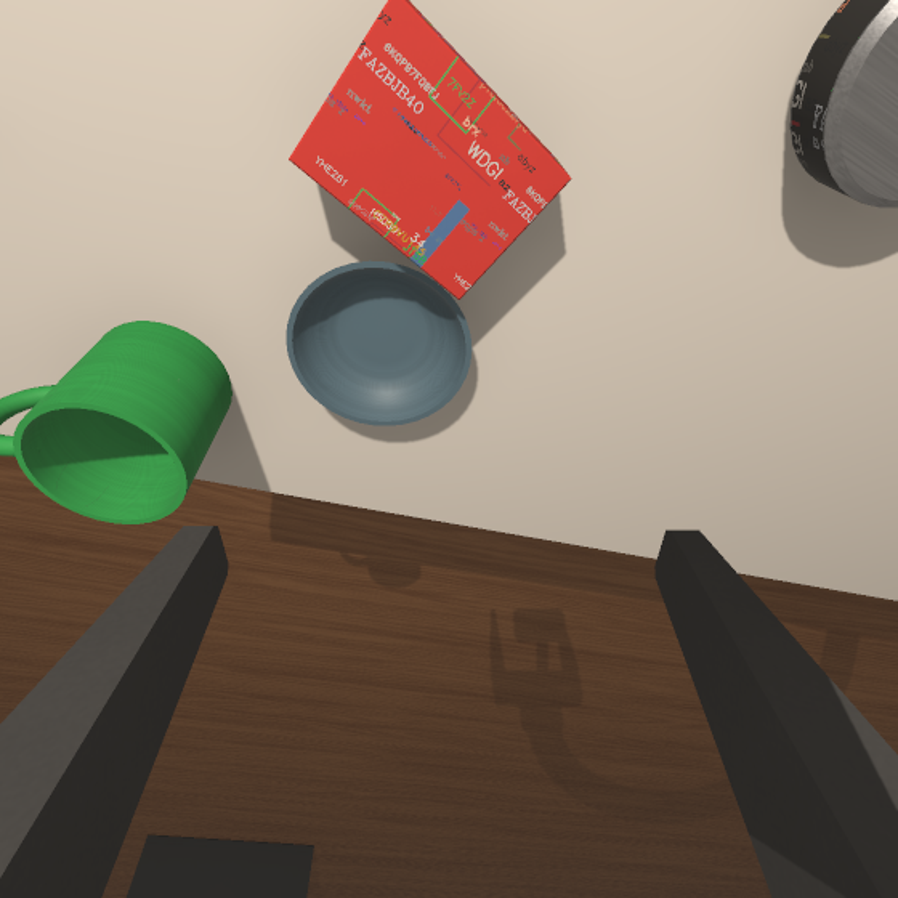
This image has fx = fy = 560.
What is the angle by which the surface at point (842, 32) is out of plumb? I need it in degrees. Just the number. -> 0
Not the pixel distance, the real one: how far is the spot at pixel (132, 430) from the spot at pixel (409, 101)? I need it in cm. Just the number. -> 23.5
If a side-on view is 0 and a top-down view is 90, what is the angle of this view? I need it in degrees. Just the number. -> 51
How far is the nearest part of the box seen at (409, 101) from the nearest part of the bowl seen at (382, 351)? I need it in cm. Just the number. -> 0.4
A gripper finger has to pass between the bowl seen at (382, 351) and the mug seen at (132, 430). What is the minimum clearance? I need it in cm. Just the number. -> 4.6
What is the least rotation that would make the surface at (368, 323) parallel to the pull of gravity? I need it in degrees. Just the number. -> 90
